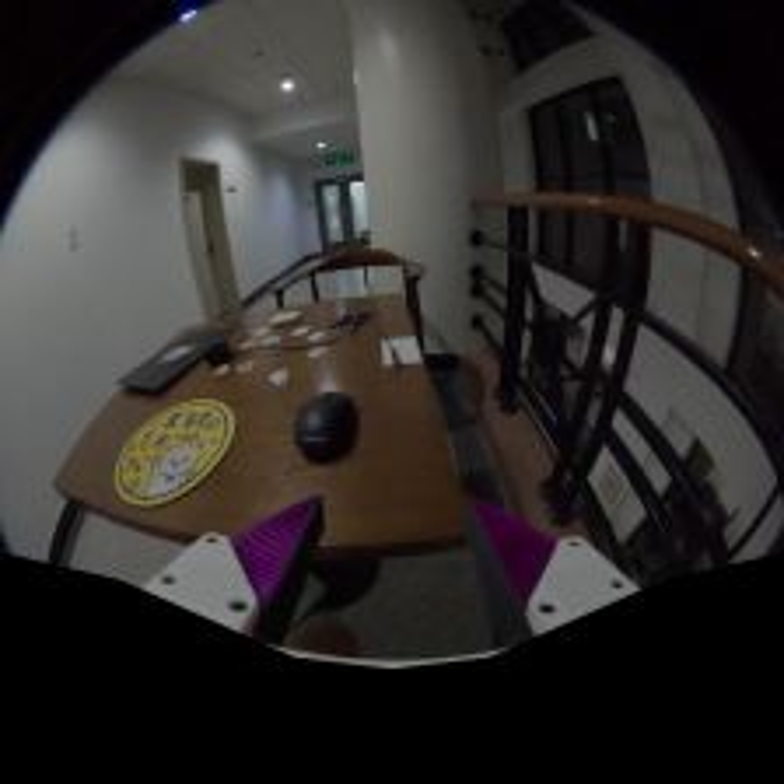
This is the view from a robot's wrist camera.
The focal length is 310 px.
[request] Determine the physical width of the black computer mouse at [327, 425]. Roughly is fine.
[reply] The true width of the black computer mouse at [327, 425] is 7 cm.
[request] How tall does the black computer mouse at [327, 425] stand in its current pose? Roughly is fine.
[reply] The black computer mouse at [327, 425] stands 4 cm high.
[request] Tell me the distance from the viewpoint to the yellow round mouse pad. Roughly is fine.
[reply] Seen from the camera, the yellow round mouse pad lies at a depth of 34 cm.
